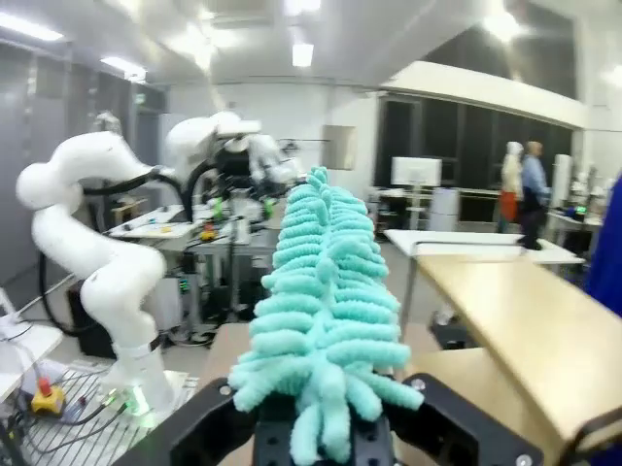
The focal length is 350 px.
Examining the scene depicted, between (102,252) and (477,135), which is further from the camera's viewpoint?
(477,135)

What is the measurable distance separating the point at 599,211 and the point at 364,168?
168.52 inches

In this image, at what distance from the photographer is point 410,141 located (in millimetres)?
6510

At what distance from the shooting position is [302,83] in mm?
5909

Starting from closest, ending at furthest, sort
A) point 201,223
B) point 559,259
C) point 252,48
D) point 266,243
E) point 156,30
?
point 559,259
point 266,243
point 201,223
point 156,30
point 252,48

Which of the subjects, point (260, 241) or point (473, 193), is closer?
point (260, 241)

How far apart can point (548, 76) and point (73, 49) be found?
7972mm

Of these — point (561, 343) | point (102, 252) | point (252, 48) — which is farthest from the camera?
point (252, 48)

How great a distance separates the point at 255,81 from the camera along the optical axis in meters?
5.85

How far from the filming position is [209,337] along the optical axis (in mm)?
2343

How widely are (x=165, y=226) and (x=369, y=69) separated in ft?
13.63

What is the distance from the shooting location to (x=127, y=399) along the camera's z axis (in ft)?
2.33

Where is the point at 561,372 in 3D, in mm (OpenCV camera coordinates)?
(200, 105, 216)

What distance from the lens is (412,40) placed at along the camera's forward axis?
3.77 m

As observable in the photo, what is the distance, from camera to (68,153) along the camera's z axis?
0.62m

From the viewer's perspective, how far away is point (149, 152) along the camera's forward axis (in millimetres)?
5499

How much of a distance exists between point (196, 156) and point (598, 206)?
5.74 meters

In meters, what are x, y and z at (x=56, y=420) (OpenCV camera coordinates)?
(-0.636, 0.446, 0.620)

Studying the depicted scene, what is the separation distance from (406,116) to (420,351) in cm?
635.8

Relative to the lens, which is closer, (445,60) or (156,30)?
(156,30)

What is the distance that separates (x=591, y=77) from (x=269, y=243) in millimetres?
7426

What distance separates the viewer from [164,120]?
5613mm

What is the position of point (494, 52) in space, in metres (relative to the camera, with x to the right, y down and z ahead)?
(3.518, -3.658, 5.399)
